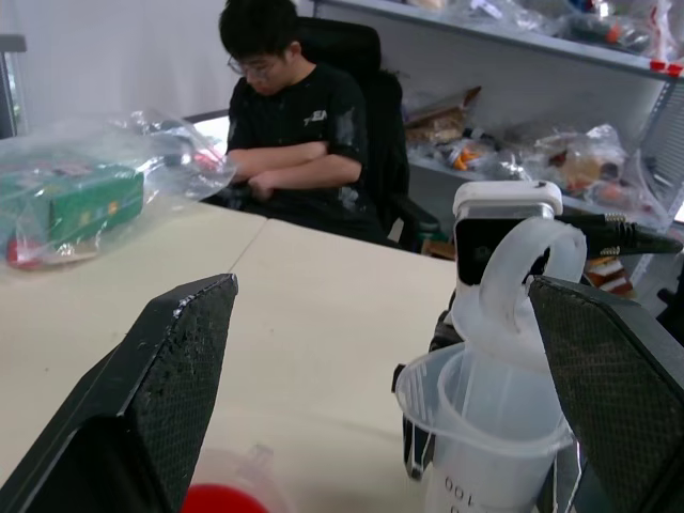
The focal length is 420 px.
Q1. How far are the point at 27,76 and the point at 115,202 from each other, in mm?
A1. 422 mm

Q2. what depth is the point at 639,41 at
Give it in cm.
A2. 132.6 cm

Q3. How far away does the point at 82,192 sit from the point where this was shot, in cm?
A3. 48.7 cm

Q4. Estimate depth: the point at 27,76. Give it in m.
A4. 0.739 m

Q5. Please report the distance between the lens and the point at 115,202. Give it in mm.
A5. 537 mm

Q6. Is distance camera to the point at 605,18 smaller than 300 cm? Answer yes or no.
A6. yes

